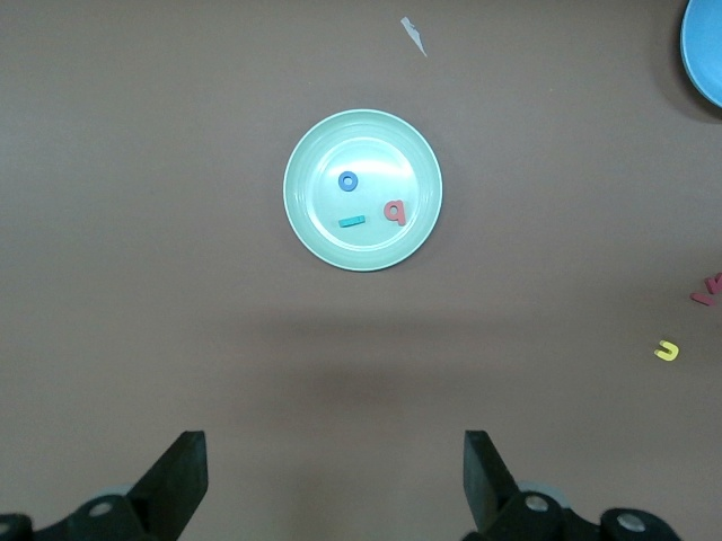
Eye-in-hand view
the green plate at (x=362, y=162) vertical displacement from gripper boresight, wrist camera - 17.1 cm up.
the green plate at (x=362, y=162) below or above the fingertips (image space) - Above.
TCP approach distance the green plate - 40.8 cm.
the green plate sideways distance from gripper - 0.7 cm right.
